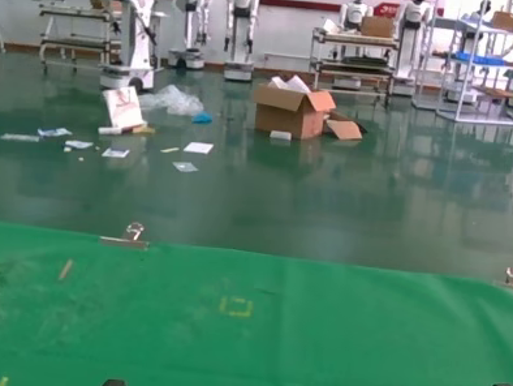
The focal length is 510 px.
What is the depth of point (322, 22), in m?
6.59
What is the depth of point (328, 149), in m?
4.54
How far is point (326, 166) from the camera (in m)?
4.08
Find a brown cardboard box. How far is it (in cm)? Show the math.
Location: (288, 111)
Edges: (256, 109), (323, 116)
Apparent size = sqrt((323 - 256)^2 + (116 - 109)^2) = 67 px
Physical size ≈ 57.6 cm
Depth = focal length * physical size / apparent size = 510 * 57.6 / 67 = 438.4 cm
